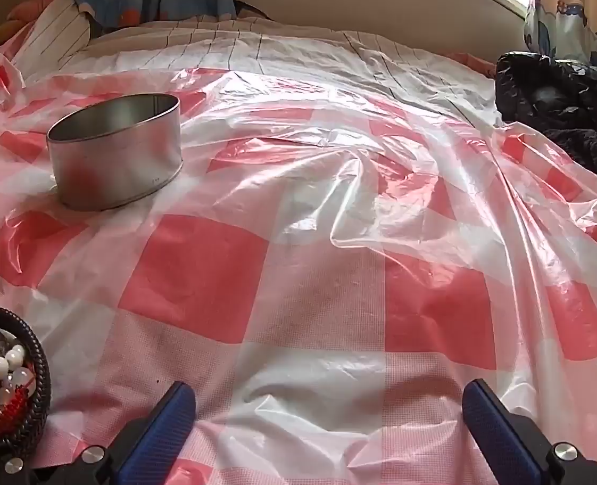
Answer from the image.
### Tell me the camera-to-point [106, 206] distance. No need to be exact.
It's 18 centimetres away.

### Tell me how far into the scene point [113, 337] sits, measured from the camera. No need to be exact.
Maybe 12 centimetres.

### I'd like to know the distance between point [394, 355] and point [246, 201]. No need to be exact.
roughly 11 centimetres

